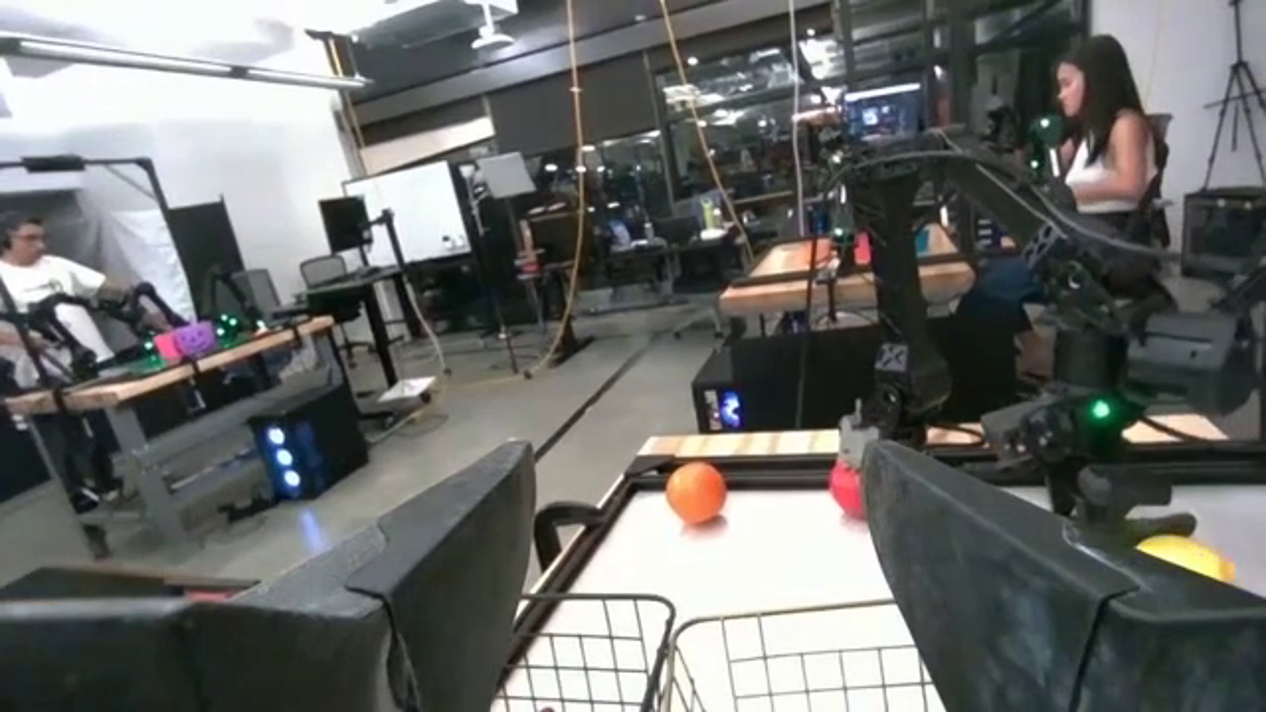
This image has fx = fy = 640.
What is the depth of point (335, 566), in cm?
6.4
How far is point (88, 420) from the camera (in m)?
2.848
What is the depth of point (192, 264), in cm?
361.1
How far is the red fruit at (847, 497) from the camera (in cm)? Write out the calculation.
True size ≈ 6.3 cm
Endpoints: (842, 463), (850, 517)
Size in pixels = √((850 - 842)² + (517 - 463)²) = 55 px
Depth = focal length · true size / size in pixels = 640 · 6.3 / 55 = 73.3 cm
